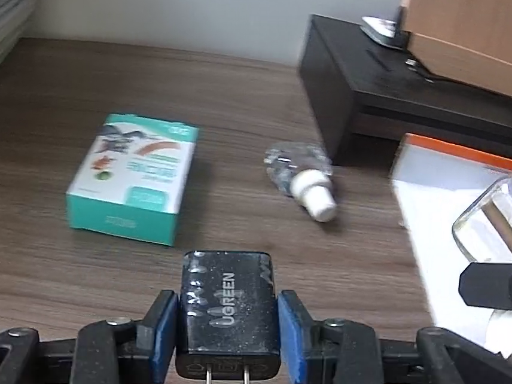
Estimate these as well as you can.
(1) Toward the green box @ (125,189): must the black charger shift left or right in the frame?
Solution: left
(2) hey, quick one: if someone slid the green box @ (125,189) over to the black charger, would it be getting closer to the camera or farther from it?
Solution: closer
(3) What vertical direction in the picture is the green box @ (125,189) from the black charger, up or down?
Solution: up
